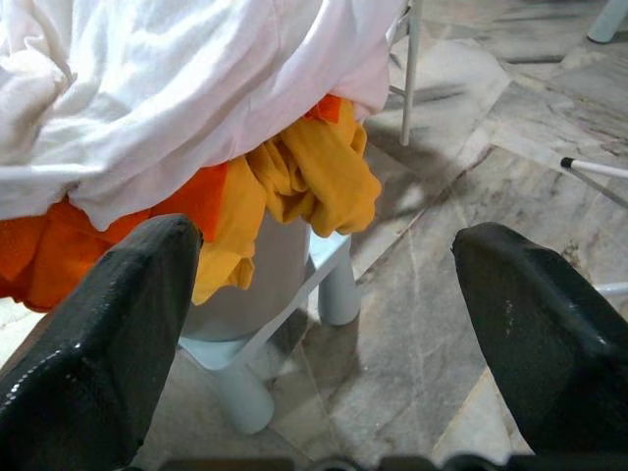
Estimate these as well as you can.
**Based on this photo, what's the distance between pixel (483, 209) and the yellow garment @ (315, 178) (mm)? Number only.**
860

**What's the depth of the yellow garment @ (315, 178) in this frame (mm)? Number only.**
259

**How far from pixel (421, 453) is pixel (300, 410) (mm)? Number only.**
221

**Which sits further from the lens, pixel (215, 360) or pixel (292, 188)?**
pixel (215, 360)

**How far away does pixel (421, 453) sit from the point where this was shot (mm)? Number only.**
683

**Tell me which of pixel (323, 233) and pixel (300, 410) sits nearer to the lens.**
pixel (323, 233)

**Along the viewing direction, how far away is pixel (483, 209) (mm)? Number only.**
1004

